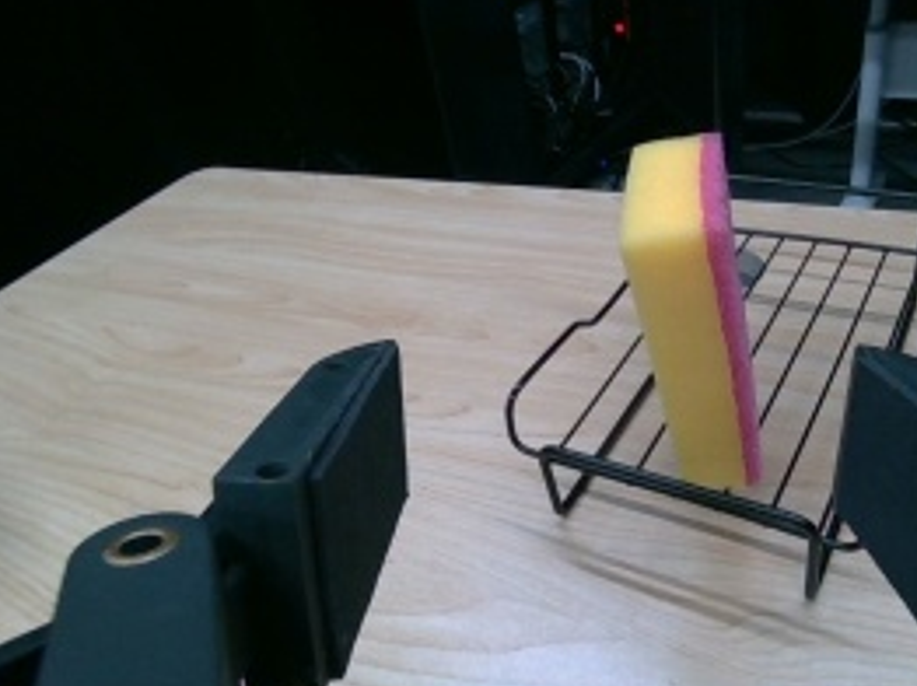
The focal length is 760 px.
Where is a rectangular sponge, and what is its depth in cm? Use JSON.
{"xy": [677, 197], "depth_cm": 22.9}
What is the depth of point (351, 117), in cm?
162.8
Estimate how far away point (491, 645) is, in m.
0.286
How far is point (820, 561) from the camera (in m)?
0.267
